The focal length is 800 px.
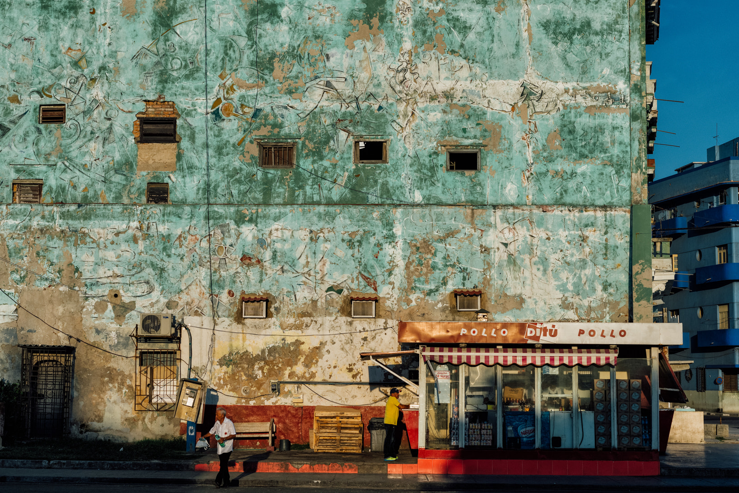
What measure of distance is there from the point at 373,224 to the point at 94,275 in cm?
911

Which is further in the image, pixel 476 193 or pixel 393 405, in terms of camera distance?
pixel 476 193

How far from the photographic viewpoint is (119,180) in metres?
26.3

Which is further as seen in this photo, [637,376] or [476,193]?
[476,193]

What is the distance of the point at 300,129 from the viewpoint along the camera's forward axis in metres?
26.3

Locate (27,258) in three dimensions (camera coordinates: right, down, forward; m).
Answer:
(-11.01, 0.39, 25.86)

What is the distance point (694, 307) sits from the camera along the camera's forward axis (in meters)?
65.1

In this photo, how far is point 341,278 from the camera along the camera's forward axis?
84.5 feet

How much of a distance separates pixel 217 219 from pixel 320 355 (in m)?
5.53

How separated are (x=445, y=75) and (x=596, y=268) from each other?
799 centimetres

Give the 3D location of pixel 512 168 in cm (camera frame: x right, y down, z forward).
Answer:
(466, -256, 2631)

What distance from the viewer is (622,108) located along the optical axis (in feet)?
86.8

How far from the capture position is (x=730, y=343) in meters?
59.6

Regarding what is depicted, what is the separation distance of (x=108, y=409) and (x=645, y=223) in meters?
18.2

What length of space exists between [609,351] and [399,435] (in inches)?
238

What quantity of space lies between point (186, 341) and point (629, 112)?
638 inches

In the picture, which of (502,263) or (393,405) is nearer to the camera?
(393,405)

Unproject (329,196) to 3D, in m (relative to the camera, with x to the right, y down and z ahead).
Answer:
(-1.29, -1.64, 26.20)

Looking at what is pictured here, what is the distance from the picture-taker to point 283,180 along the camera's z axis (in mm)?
26279

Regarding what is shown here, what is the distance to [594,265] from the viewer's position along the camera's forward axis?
1021 inches

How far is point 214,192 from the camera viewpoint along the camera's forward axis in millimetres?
26294
